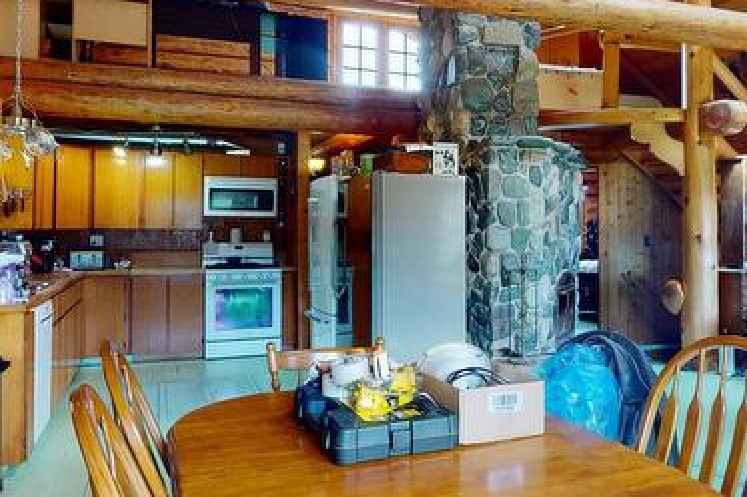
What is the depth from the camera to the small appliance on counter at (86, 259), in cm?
670.3
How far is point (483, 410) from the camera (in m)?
1.627
